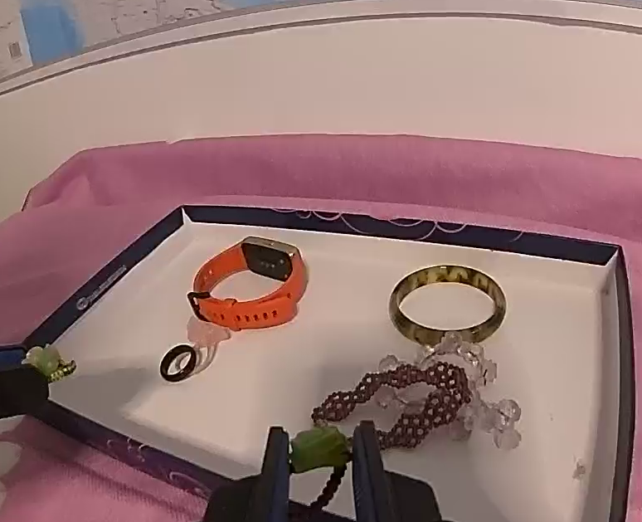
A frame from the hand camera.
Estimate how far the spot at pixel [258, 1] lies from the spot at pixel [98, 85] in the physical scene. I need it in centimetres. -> It comes to 22.3 centimetres.
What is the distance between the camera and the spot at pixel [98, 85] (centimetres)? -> 49.0 centimetres, roughly.
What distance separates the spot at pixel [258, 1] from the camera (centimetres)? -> I'd say 37.1 centimetres.
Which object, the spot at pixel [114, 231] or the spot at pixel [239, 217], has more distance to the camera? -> The more distant is the spot at pixel [114, 231].
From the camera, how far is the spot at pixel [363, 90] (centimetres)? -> It's about 37.9 centimetres away.
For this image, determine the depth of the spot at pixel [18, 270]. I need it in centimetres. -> Depth: 40.1 centimetres.
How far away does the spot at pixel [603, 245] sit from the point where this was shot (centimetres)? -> Looks like 24.7 centimetres.
